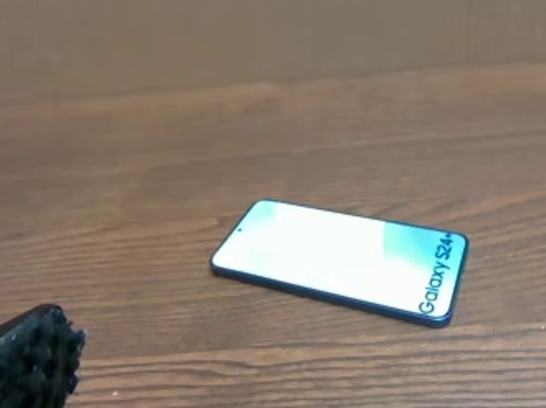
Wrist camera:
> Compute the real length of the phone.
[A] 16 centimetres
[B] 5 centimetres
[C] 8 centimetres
[A]
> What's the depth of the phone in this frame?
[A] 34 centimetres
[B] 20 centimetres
[A]
